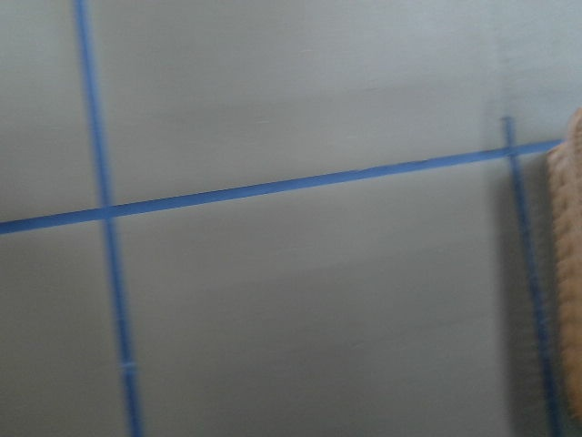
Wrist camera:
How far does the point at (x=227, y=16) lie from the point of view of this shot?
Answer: 39.7 cm
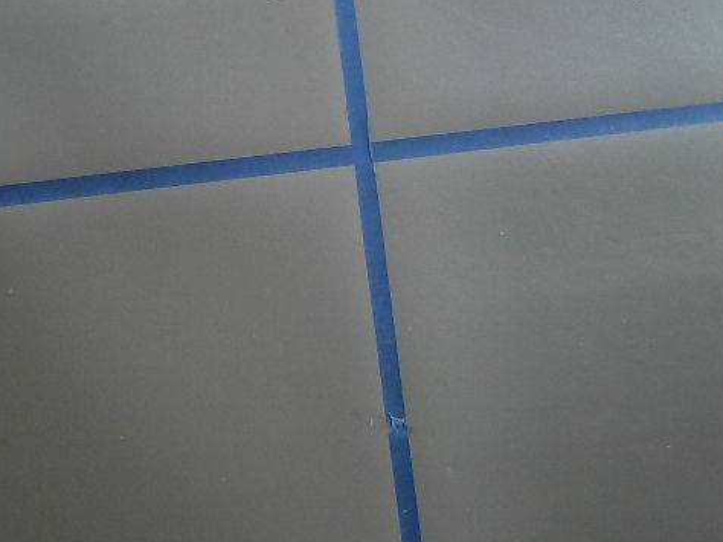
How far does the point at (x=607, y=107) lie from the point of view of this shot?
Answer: 36.1 cm
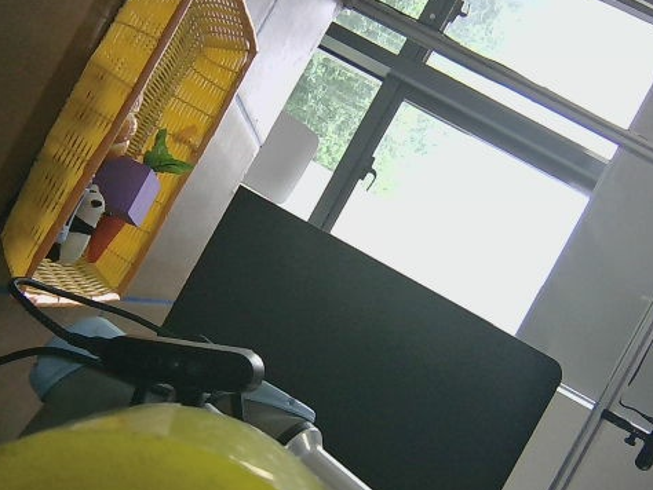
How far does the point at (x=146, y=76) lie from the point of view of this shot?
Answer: 60.5 cm
